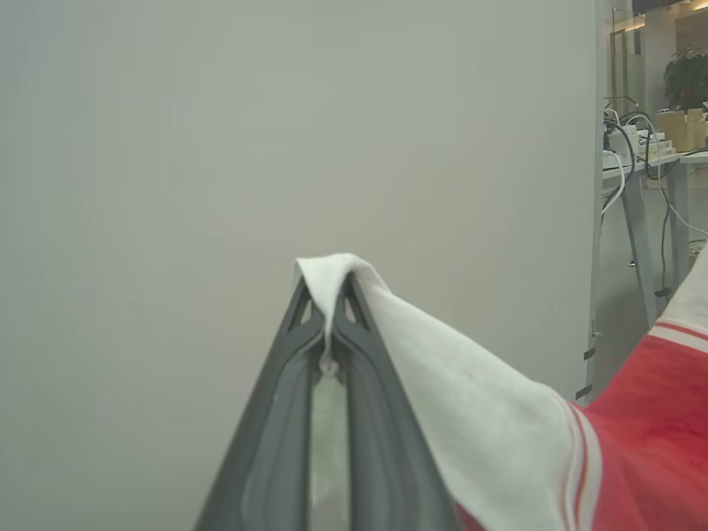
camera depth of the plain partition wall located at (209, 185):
0.397m
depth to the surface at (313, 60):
0.427m
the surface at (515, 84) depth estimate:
0.583m
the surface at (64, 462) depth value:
0.383m
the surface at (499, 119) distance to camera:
0.580m
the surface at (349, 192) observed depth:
0.482m
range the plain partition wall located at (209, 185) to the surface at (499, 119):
0.455m
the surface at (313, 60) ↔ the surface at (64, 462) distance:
0.567m
